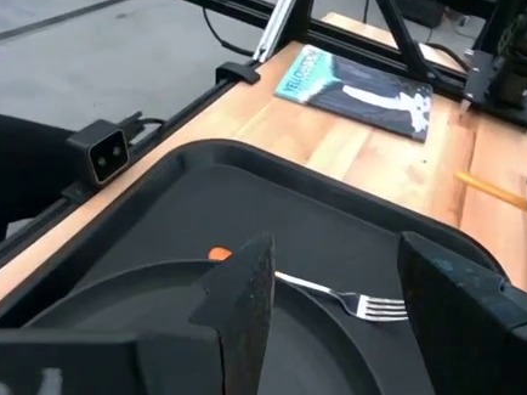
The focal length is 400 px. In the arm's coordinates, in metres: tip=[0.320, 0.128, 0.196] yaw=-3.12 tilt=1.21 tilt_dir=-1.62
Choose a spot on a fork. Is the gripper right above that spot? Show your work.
Fork: pixel (364, 308)
Where the gripper would land: below the picture
Gap right in the picture ≈ 0.078 m
Gap up in the picture ≈ 0.105 m
Picture right, in the arm's axes = (cos(yaw), sin(yaw)) = (cos(-3.12), sin(-3.12)) = (-1.000, -0.022)
Picture up, in the arm's axes = (-sin(yaw), cos(yaw)) = (0.022, -1.000)
Move = gap right × picture right + gap up × picture up = 0.078 × (-1.000, -0.022) + 0.105 × (0.022, -1.000) = (-0.076, -0.107) m
Goal = tip + move = (0.320, 0.128) + (-0.076, -0.107) = (0.244, 0.021) m
Length of the move = √((-0.076)² + (-0.107)²) = 0.131 m
Lined up (within 0.02 m)? 0.131 ≥ 0.02, so no
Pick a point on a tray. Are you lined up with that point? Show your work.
Tray: pixel (222, 192)
Where the gripper would land: below the picture
Gap right in the picture ≈ -0.057 m
Gap up in the picture ≈ 0.217 m
Picture right, in the arm's axes = (cos(yaw), sin(yaw)) = (cos(-3.12), sin(-3.12)) = (-1.000, -0.022)
Picture up, in the arm's axes = (-sin(yaw), cos(yaw)) = (0.022, -1.000)
Move = gap right × picture right + gap up × picture up = -0.057 × (-1.000, -0.022) + 0.217 × (0.022, -1.000) = (0.062, -0.216) m
Goal = tip + move = (0.320, 0.128) + (0.062, -0.216) = (0.382, -0.088) m
Length of the move = √(0.062² + (-0.216)²) = 0.225 m
Lined up (within 0.02 m)? 0.225 ≥ 0.02, so no
